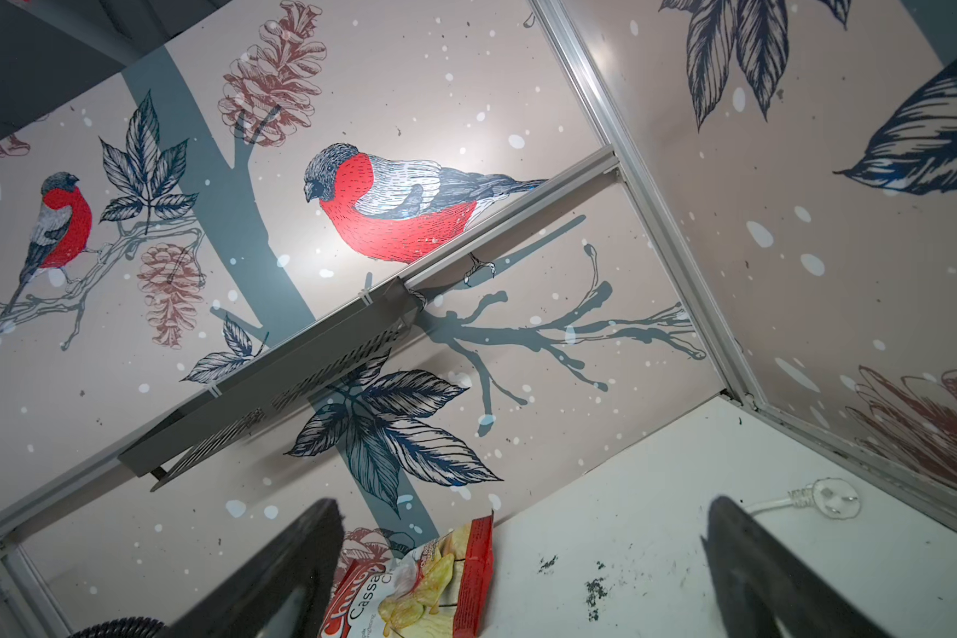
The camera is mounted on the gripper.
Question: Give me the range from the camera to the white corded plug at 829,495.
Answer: 13.2 inches

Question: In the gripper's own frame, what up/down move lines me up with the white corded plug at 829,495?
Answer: 8.2 inches down

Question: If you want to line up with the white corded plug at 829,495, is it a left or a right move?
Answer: right

